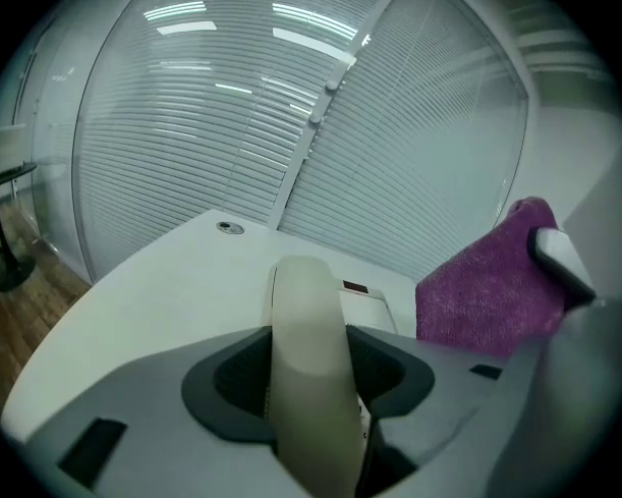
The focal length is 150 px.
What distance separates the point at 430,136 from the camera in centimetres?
39.1

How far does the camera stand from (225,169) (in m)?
0.378

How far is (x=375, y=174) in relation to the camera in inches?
17.39

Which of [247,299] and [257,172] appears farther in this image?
[257,172]

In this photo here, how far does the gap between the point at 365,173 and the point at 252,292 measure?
17.87 inches

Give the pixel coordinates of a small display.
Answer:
[355,287]

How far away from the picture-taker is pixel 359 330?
0.287 ft

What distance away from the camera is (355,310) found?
16.5 centimetres

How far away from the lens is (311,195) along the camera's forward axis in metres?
0.451

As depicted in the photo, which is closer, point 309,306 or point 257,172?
point 309,306

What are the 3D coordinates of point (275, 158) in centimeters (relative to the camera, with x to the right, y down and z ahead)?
(-9.8, -25.0, 38.4)

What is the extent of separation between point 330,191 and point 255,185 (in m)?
0.223

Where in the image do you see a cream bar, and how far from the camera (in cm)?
(308, 368), 7.3 cm

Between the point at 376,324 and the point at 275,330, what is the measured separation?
127 mm

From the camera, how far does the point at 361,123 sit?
0.369m

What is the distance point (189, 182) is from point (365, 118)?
0.557 meters

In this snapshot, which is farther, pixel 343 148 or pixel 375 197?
pixel 375 197

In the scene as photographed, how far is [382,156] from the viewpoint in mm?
417

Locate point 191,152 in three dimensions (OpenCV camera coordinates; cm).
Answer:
(-34.4, -28.1, 33.9)
